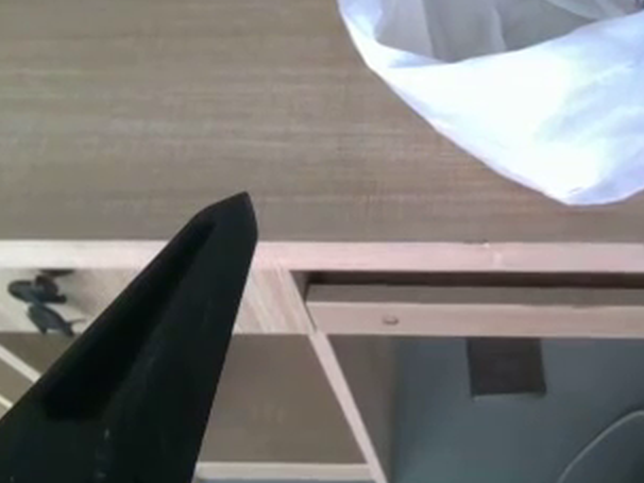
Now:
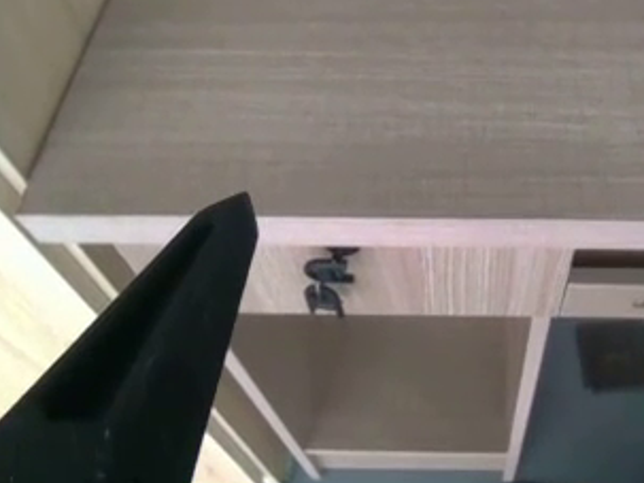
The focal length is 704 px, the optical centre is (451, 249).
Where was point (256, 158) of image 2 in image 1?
out of view
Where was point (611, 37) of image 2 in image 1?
[342, 51]
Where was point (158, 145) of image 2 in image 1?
out of view
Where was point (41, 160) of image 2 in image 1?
out of view
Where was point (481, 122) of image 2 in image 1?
[183, 141]
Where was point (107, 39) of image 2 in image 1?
out of view
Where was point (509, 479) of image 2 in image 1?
out of view
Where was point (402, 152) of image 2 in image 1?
[94, 172]
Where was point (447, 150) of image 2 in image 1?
[140, 170]
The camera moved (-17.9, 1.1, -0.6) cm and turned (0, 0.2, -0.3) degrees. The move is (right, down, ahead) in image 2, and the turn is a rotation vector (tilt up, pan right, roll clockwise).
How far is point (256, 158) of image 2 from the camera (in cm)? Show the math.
Match in image 1: out of view, so can't triangulate
Depth ≈ 40.7 cm
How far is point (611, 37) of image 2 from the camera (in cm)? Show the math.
Match in image 1: (342, 51)
Lens distortion: small
With the camera's turn undone = (342, 51) rotated by (0, -0.2, 0.3) degrees = (341, 50)
Parallax in x = 341 - 611 = -270 px
Pixels from centre = 341 - 451 = -110 px
Depth = (focal length · move right - pixels from centre · move ahead) / parallax = (704 · (-17.9) - (-110) · (-0.6)) / (-270) = (-12601.6 - 66) / (-270) = -12667.6 / (-270) = 46.9 cm
